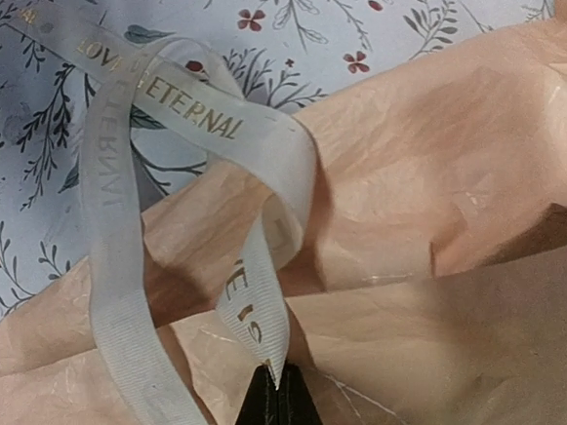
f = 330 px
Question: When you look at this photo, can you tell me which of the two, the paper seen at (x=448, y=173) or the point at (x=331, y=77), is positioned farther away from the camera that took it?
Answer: point at (x=331, y=77)

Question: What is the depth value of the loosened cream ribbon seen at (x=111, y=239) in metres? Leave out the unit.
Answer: 0.118

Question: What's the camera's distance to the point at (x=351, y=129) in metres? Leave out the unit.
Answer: 0.107

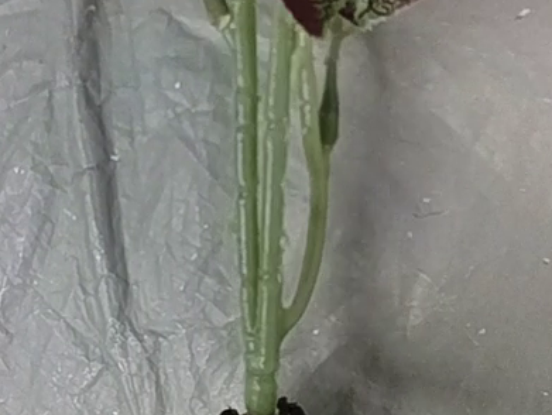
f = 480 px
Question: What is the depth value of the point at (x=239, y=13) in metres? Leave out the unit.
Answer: 0.101

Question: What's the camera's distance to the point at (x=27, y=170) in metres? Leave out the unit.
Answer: 0.113

